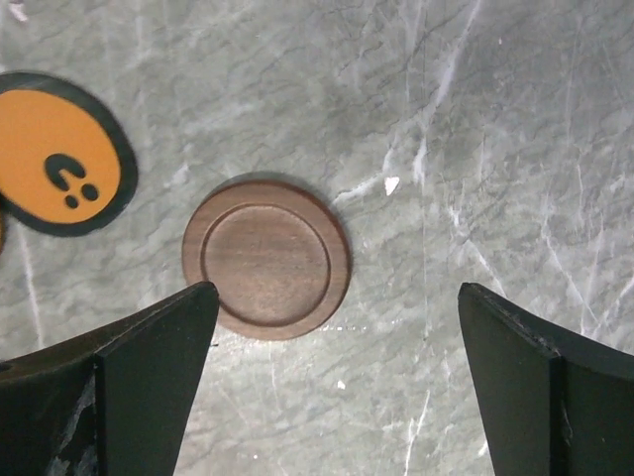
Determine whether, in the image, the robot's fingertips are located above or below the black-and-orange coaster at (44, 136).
Below
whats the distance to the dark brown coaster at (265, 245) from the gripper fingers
8.8 cm
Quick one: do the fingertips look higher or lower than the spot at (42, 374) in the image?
Higher
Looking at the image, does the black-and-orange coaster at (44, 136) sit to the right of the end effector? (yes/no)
No
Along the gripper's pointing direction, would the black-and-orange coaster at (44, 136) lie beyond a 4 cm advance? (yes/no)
Yes
